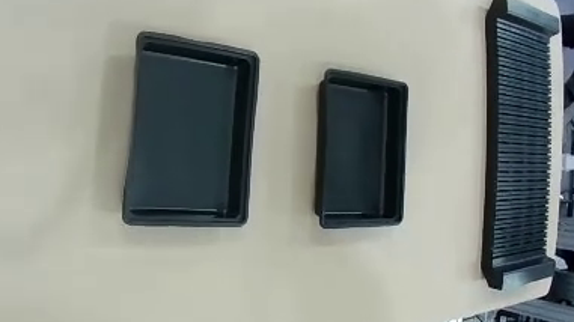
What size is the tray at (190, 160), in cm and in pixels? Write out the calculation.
Actual span ≈ 18.8 cm
Edges: (183, 224), (198, 43)
Apparent span = sqrt((198 - 183)^2 + (224 - 43)^2) = 182 px
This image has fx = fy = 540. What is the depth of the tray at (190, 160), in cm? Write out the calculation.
Depth = focal length * actual span / apparent span = 540 * 18.8 / 182 = 55.8 cm
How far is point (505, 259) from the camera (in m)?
0.863
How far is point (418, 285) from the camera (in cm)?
78.2
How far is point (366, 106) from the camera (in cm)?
68.9
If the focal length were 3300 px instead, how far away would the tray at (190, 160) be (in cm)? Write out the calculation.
Depth = focal length * actual span / apparent span = 3300 * 18.8 / 182 = 340.9 cm
